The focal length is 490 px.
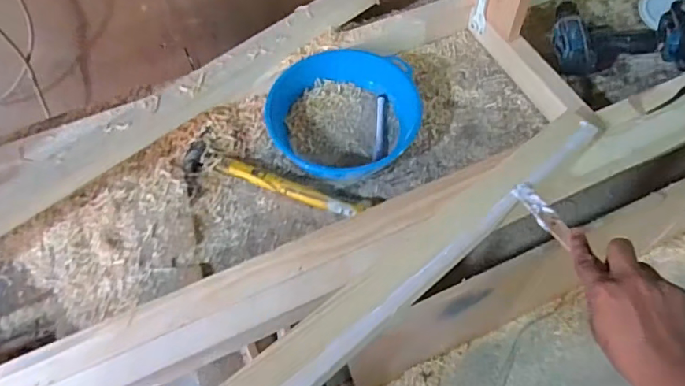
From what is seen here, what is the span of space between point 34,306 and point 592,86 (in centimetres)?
90.0

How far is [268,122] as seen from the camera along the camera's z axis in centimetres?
73.3

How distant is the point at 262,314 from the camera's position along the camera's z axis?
1.973 feet

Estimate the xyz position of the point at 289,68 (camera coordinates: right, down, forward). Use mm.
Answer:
(-86, -204, 790)

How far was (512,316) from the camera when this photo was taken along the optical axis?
1.43m

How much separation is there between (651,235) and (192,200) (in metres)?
1.06

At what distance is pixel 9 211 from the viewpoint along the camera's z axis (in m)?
0.65

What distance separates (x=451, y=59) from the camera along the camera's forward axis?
84.9cm

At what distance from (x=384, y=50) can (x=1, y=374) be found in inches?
26.79

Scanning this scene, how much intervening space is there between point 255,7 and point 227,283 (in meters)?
0.85

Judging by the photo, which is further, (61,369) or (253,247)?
(253,247)

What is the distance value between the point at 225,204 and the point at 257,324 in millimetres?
201

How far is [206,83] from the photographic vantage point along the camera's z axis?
0.73 metres

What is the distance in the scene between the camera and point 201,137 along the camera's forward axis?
29.81 inches

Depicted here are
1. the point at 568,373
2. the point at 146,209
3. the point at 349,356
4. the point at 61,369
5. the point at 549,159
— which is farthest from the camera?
the point at 568,373

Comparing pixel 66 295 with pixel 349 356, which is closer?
pixel 349 356

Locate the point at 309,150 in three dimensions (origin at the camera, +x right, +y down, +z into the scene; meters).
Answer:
(-0.050, -0.068, 0.759)

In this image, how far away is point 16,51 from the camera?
1.00 metres

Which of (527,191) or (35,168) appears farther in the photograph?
(35,168)

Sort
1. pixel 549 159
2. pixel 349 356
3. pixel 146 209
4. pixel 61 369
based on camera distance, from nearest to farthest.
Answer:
pixel 349 356 < pixel 61 369 < pixel 549 159 < pixel 146 209

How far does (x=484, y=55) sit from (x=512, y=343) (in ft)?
2.87

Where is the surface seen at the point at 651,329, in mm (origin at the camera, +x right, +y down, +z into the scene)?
(258, 112, 417)

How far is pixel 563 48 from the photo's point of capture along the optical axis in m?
0.77
